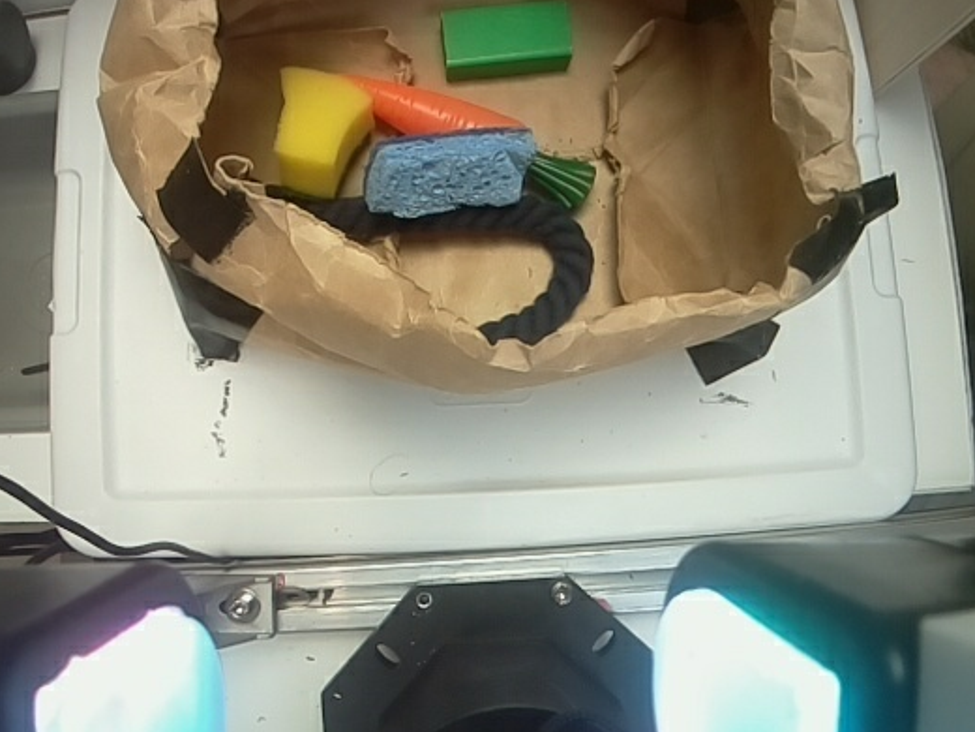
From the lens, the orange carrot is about 281 millimeters away.
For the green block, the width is 32 millimeters.
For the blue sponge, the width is 30 millimeters.
